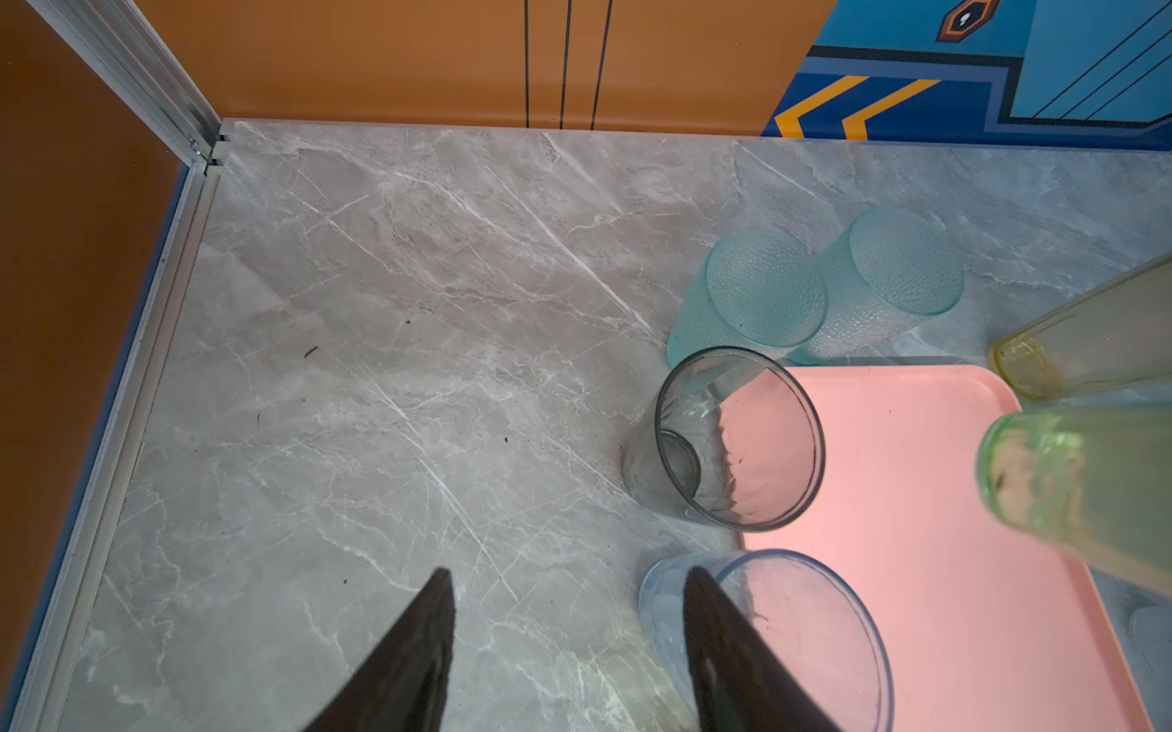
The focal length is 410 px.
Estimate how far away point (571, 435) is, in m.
0.327
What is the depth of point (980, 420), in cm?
36.0
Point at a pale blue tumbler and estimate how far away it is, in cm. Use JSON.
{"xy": [893, 270], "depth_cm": 26.9}
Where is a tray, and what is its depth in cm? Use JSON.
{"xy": [986, 611], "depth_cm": 30.7}
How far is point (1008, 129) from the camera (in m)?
0.499
